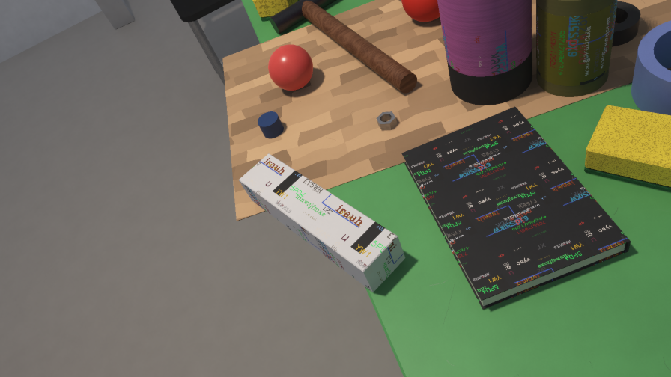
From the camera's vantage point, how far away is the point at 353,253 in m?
0.450

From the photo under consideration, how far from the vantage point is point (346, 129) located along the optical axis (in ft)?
1.995

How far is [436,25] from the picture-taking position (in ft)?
2.252

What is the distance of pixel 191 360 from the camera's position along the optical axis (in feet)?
4.613

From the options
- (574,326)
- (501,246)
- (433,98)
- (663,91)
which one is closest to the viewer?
(574,326)

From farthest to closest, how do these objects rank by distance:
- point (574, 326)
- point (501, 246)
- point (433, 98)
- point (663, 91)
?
point (433, 98) > point (663, 91) > point (501, 246) > point (574, 326)

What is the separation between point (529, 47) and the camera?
21.10 inches

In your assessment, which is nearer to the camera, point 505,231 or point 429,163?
point 505,231

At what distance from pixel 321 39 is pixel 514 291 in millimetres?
463

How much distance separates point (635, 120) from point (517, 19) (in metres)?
0.139

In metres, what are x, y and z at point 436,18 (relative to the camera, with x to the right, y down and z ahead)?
(0.130, -0.220, 0.681)

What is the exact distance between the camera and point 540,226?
0.439 metres

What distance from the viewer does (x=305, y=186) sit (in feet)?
1.693

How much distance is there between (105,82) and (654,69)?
8.139ft

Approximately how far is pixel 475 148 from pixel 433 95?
11.4 cm

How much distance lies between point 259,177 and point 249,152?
0.096 metres

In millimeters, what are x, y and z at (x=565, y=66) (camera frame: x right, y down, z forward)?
(225, -119, 516)

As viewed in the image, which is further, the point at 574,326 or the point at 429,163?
the point at 429,163

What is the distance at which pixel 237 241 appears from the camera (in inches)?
64.04

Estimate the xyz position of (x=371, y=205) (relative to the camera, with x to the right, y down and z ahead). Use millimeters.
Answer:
(35, 17, 527)

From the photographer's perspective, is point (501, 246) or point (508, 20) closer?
point (501, 246)

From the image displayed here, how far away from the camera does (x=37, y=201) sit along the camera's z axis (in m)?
2.054

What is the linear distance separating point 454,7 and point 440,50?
0.158 meters
